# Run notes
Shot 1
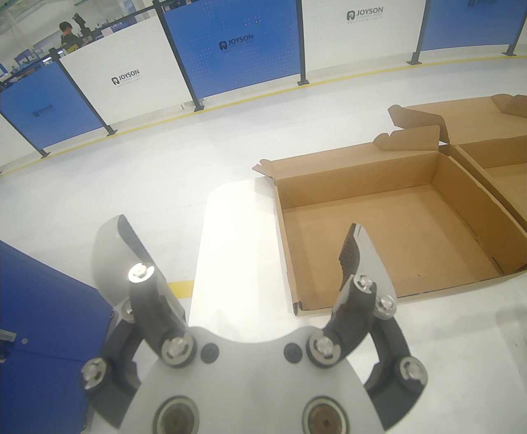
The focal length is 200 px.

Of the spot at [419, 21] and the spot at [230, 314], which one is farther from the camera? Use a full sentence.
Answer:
Of the two, the spot at [230, 314] and the spot at [419, 21], the farther is the spot at [419, 21].
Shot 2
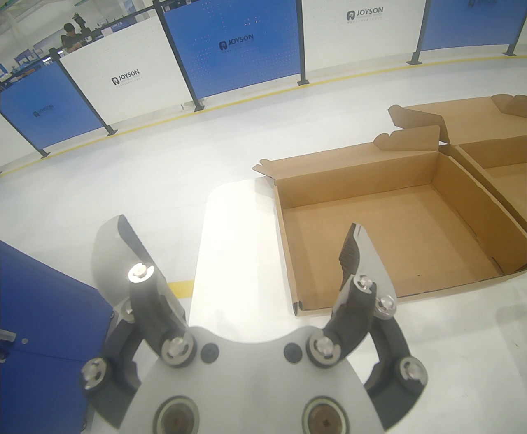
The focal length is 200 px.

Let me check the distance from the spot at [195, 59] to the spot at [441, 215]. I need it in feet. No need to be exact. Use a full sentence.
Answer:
distance from the spot at [195, 59] to the spot at [441, 215] is roughly 10 feet
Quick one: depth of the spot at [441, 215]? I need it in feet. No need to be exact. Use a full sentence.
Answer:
The depth of the spot at [441, 215] is 1 foot.
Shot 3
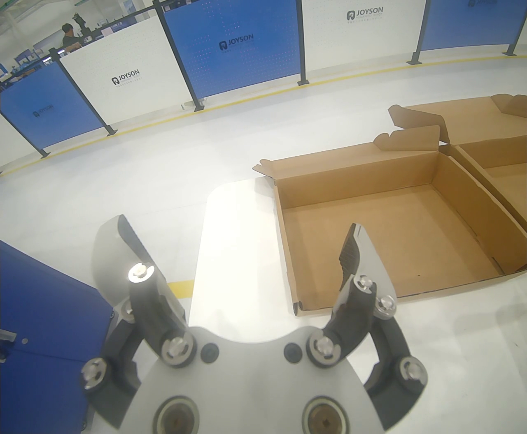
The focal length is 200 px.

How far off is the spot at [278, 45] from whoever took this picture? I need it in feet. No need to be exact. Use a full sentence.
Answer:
The spot at [278, 45] lies at roughly 8 feet from the camera.
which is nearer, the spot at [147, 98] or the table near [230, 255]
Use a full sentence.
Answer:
When the spot at [147, 98] and the table near [230, 255] are compared by distance to the camera, the closer is the table near [230, 255].
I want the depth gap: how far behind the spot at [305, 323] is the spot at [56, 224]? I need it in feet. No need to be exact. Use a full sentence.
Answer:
The spot at [56, 224] sits deeper in the scene than the spot at [305, 323], by 5 feet.
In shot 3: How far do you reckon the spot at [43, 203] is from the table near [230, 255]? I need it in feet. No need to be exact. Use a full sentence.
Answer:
distance from the spot at [43, 203] to the table near [230, 255] is roughly 10 feet
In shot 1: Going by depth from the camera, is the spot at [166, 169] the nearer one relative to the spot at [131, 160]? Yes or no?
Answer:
yes
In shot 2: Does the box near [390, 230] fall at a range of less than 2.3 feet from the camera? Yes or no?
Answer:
yes
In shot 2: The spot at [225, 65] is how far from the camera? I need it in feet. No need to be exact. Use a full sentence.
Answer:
Seen from the camera, the spot at [225, 65] lies at a depth of 8 feet.
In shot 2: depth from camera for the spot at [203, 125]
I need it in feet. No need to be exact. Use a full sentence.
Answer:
In camera coordinates, the spot at [203, 125] has a depth of 8 feet.
